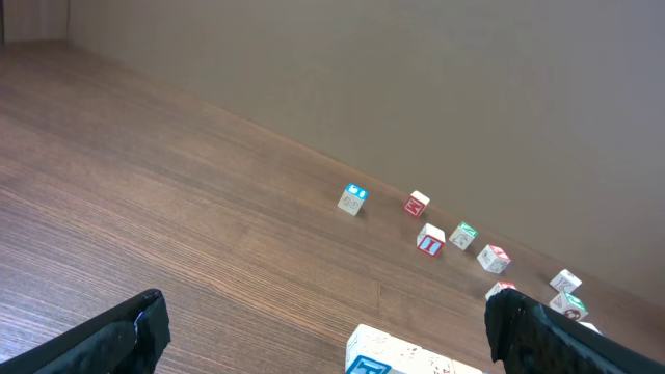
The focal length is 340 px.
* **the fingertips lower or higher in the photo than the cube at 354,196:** Lower.
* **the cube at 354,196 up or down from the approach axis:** Down.
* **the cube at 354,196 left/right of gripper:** Right.
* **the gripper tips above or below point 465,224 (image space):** Below.
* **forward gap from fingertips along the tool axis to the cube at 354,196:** 35.6 centimetres.
